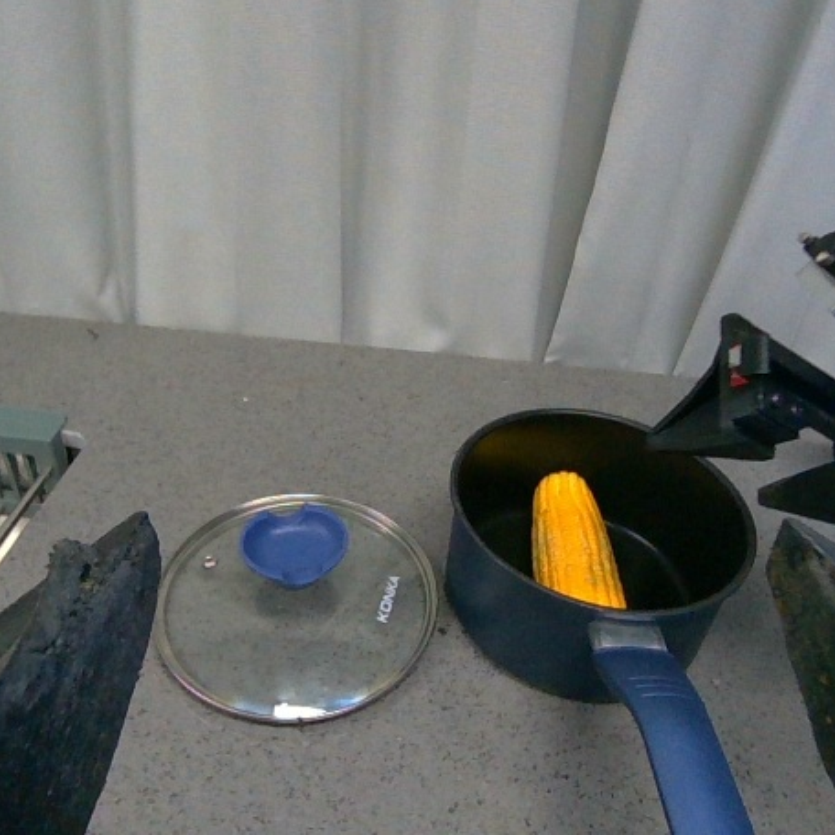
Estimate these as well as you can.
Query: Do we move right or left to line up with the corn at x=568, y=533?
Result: Right.
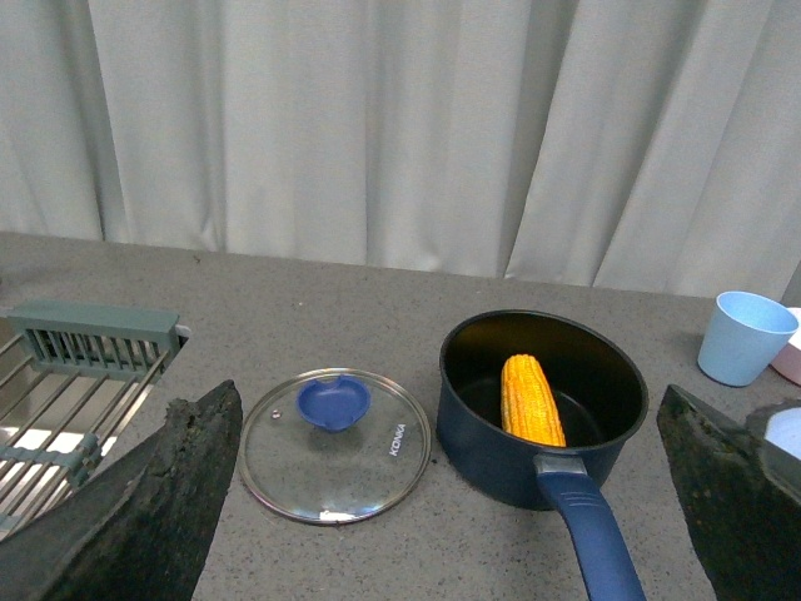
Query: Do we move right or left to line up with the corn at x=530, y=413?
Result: Right.
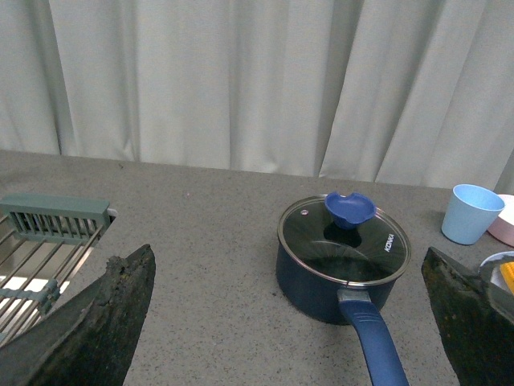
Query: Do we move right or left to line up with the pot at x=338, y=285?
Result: Right.
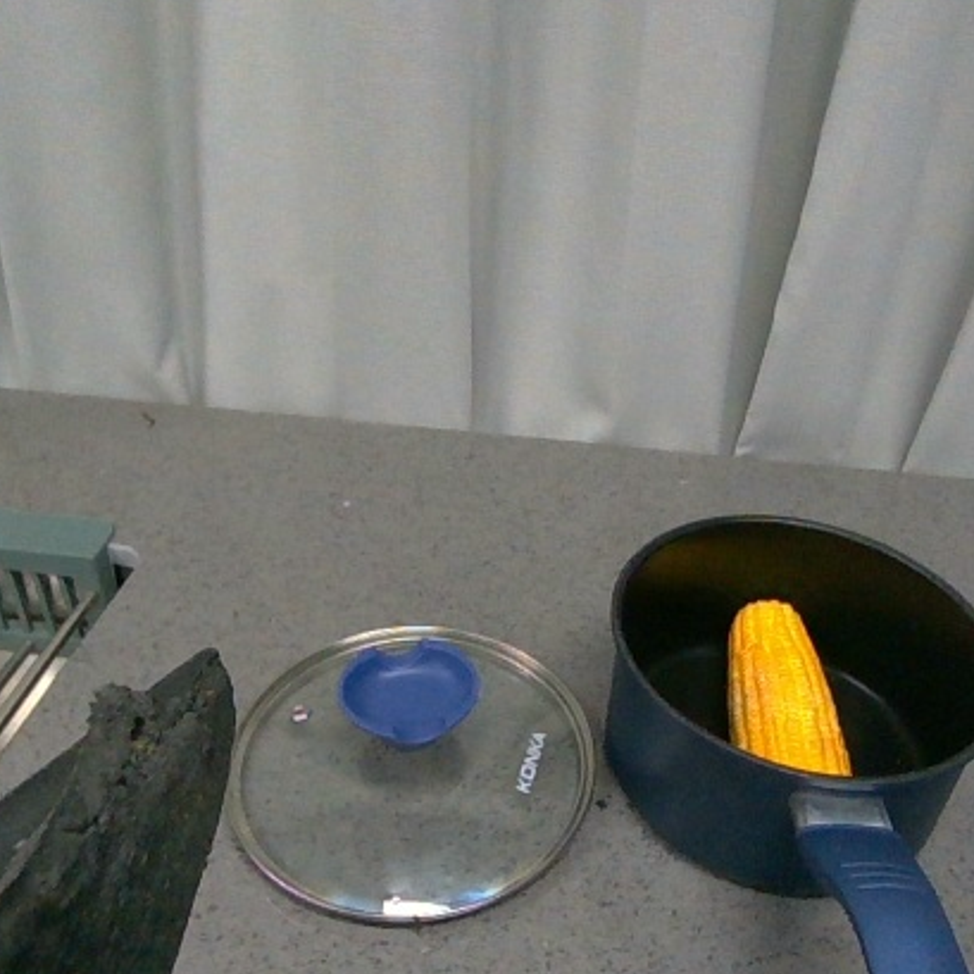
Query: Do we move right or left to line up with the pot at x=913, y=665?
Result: Right.
